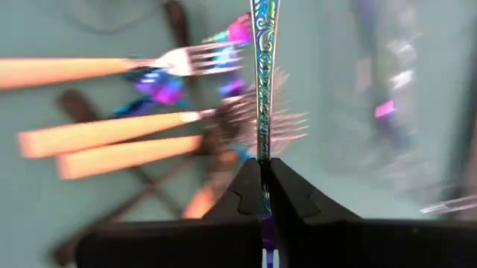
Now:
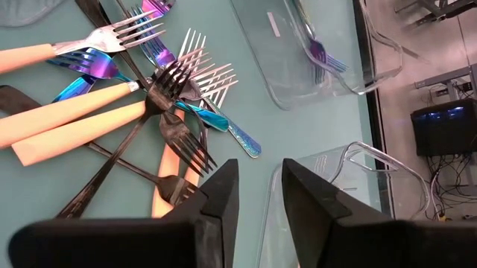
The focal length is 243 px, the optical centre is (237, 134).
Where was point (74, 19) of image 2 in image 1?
[157, 32]
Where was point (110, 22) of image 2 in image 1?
[189, 42]
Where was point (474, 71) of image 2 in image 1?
out of view
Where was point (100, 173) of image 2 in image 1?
[132, 198]
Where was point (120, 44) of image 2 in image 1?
[192, 69]
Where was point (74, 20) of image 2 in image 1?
[156, 33]
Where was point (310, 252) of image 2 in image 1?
on the gripper
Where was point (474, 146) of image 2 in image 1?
out of view
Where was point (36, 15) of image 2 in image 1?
[124, 23]
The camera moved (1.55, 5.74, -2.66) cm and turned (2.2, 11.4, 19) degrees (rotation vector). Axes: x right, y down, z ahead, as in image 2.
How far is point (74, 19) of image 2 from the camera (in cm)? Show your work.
Same point in image 1: (157, 32)
Lens distortion: small
With the camera's turn undone = (157, 32) rotated by (-2.2, -11.4, -19) degrees = (70, 75)
Parallax in y = 75 - 19 = 56 px
Pixels from centre = 75 - 134 = -59 px
Depth = (focal length * move down - pixels from centre * move ahead) / parallax = (243 * 5.74 - (-59) * (-2.66)) / 56 = (1394.82 - 156.94) / 56 = 1237.88 / 56 = 22.1 cm
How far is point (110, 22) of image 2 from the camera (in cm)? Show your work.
Same point in image 1: (189, 42)
Lens distortion: small
With the camera's turn undone = (189, 42) rotated by (-2.2, -11.4, -19) degrees = (109, 76)
Parallax in y = 76 - 22 = 54 px
Pixels from centre = 76 - 134 = -58 px
Depth = (focal length * move down - pixels from centre * move ahead) / parallax = (243 * 5.74 - (-58) * (-2.66)) / 54 = (1394.82 - 154.28) / 54 = 1240.54 / 54 = 23.0 cm
